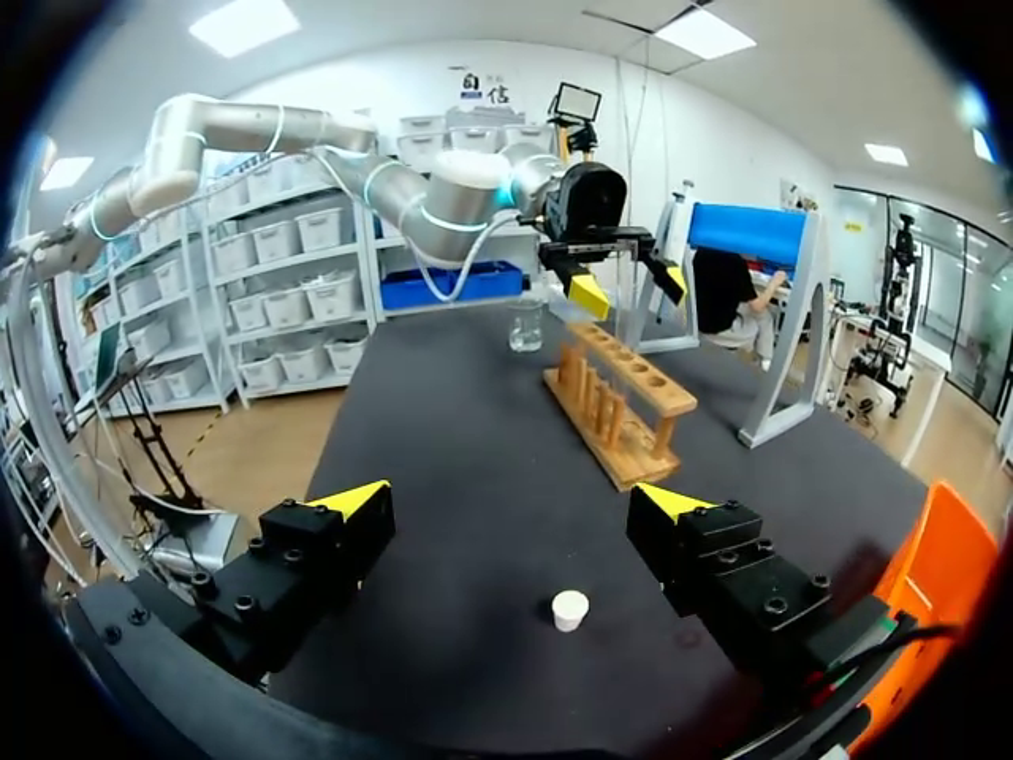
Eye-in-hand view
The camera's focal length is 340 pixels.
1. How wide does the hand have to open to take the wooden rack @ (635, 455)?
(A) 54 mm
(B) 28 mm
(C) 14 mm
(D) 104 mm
(D)
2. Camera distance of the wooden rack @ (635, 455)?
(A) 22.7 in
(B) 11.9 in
(B)
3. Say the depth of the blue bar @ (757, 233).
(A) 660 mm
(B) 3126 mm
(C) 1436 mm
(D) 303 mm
(D)
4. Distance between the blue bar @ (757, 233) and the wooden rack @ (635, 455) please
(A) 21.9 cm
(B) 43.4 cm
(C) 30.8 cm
(C)
